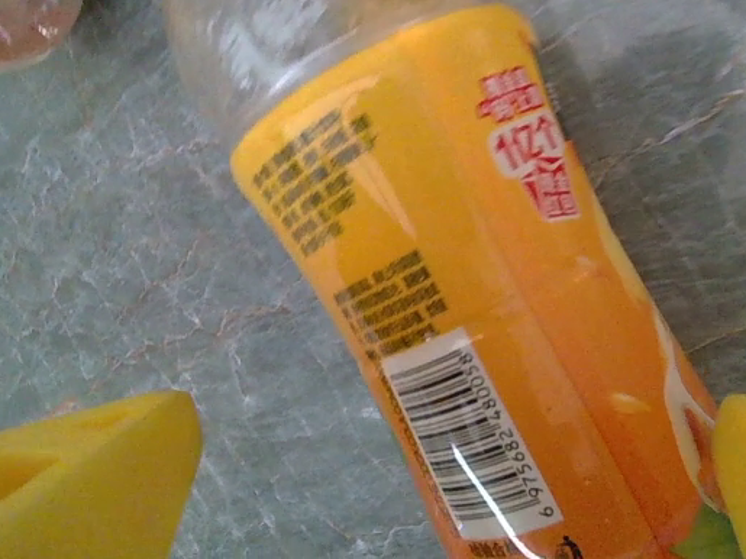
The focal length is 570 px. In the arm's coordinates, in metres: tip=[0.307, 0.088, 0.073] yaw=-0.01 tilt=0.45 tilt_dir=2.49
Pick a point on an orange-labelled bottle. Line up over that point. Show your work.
Orange-labelled bottle: pixel (464, 299)
Where the gripper would land: (460, 415)
Error right in the image ≈ 0.000 m
Error up in the image ≈ 0.020 m
Image right, in the arm's axes = (cos(yaw), sin(yaw)) = (cos(-0.01), sin(-0.01)) = (1.000, -0.010)
Image up, in the arm's axes = (-sin(yaw), cos(yaw)) = (0.010, 1.000)
Move = error right * image right + error up * image up = 0.000 * (1.000, -0.010) + 0.020 * (0.010, 1.000) = (0.000, 0.020) m
New position = tip + move = (0.307, 0.088) + (0.000, 0.020) = (0.307, 0.108) m
Distance to move = sqrt(0.000^2 + 0.020^2) = 0.02000 m
Lined up before the move (within 0.02 m)? 0.02000 >= 0.02, so no
